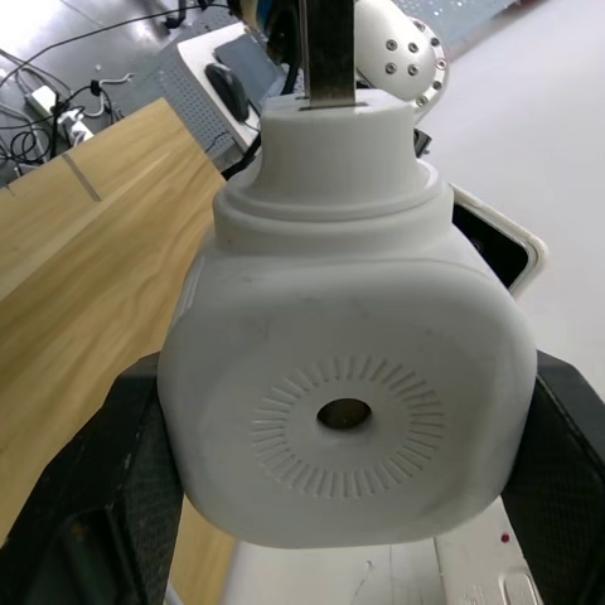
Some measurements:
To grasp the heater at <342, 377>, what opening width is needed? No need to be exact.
Around 5 centimeters

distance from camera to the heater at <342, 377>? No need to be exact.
Around 7 centimeters

